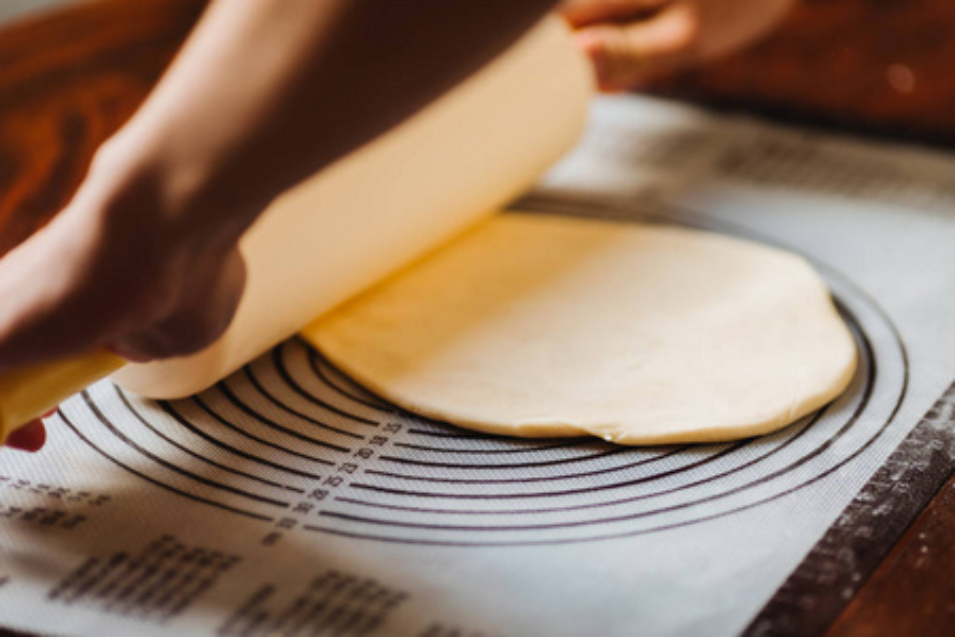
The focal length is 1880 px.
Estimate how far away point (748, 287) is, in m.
0.716
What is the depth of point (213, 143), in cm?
47.1
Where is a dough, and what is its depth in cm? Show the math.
Pixel: (599, 334)
Opposite edges: (306, 330), (854, 342)
Size in the image = √((854 − 306)² + (342 − 330)²) = 548 px
Real size ≈ 20.0 cm
Depth = focal length × real size ÷ size in the image = 1880 × 20.0 ÷ 548 = 68.6 cm
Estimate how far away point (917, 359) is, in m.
0.673
